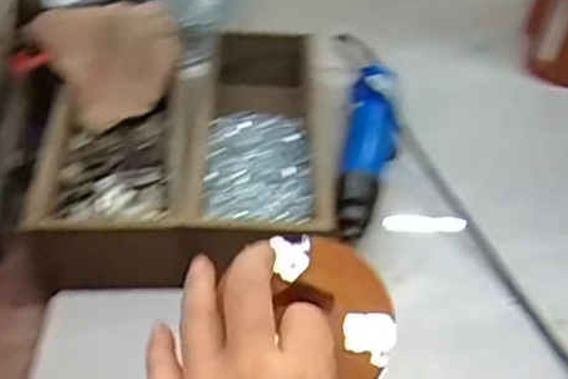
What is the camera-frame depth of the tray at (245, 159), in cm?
59.6
